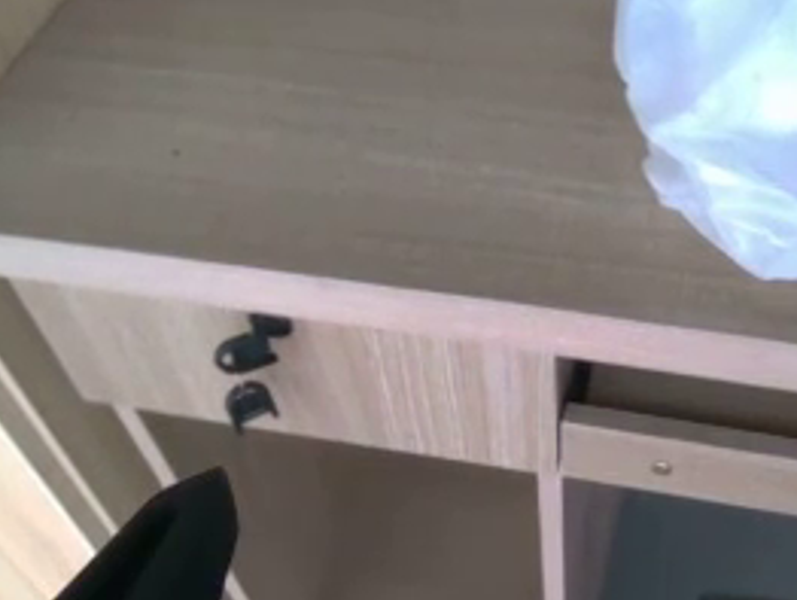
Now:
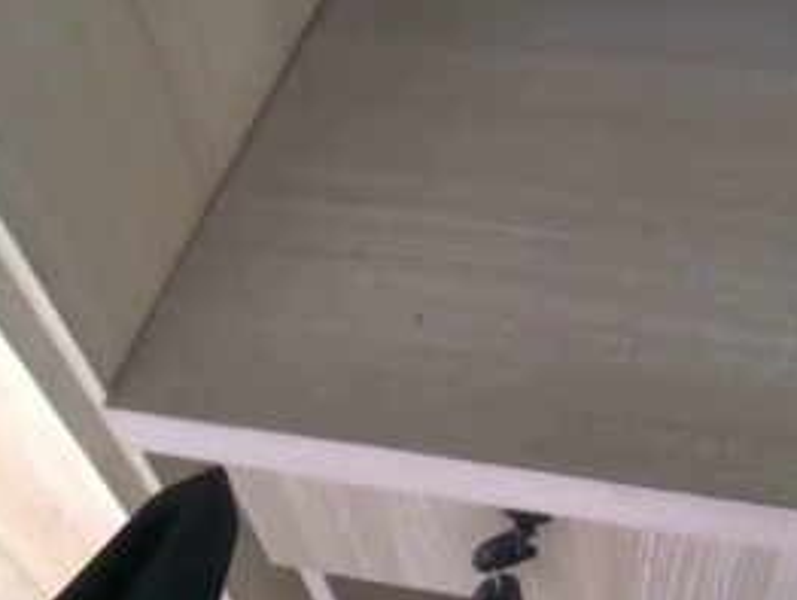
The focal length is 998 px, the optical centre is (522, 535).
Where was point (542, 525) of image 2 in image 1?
[287, 335]
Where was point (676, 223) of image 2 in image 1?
[413, 80]
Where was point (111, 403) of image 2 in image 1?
out of view
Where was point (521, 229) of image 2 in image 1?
[277, 84]
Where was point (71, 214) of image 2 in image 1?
out of view
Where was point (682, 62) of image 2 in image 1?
out of view
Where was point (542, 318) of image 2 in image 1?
[281, 152]
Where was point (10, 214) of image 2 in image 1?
out of view
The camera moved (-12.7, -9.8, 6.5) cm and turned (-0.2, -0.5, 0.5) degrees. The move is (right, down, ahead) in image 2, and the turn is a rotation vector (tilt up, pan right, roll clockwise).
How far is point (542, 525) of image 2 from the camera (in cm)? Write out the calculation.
Same point in image 1: (287, 335)
Lens distortion: small
Without the rotation = (287, 335) rotated by (0.2, 0.5, -0.5) degrees = (294, 334)
Disparity in x = 294 - 542 = -248 px
Pixels from centre = 294 - 522 = -228 px
Depth = (focal length × move right - pixels from centre × move ahead) / disparity = (998 × (-12.7) - (-228) × 6.5) / (-248) = (-12674.6 - (-1482)) / (-248) = -11192.6 / (-248) = 45.1 cm
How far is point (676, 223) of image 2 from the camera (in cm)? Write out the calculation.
Same point in image 1: (413, 80)
Lens distortion: small
Without the rotation = (413, 80) rotated by (0.2, 0.5, -0.5) degrees = (418, 77)
Disparity in x = 418 - 676 = -258 px
Pixels from centre = 418 - 522 = -104 px
Depth = (focal length × move right - pixels from centre × move ahead) / disparity = (998 × (-12.7) - (-104) × 6.5) / (-258) = (-12674.6 - (-676)) / (-258) = -11998.6 / (-258) = 46.5 cm
